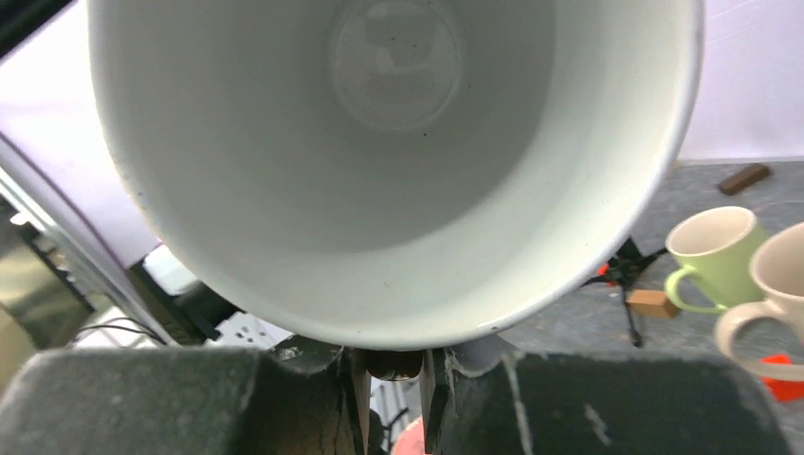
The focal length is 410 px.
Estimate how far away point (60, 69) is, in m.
0.721
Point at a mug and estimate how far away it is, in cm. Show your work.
Pixel: (713, 242)
Edge pixels: (715, 313), (717, 208)
Size in the image = √((717 − 715)² + (313 − 208)²) = 105 px
Physical size ≈ 11.6 cm
Distance from the camera = focal length × physical size ÷ size in the image = 410 × 11.6 ÷ 105 = 45.3 cm
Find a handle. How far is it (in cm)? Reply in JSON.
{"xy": [755, 310], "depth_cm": 29.8}
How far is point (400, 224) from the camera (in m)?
0.111
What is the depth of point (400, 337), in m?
0.075
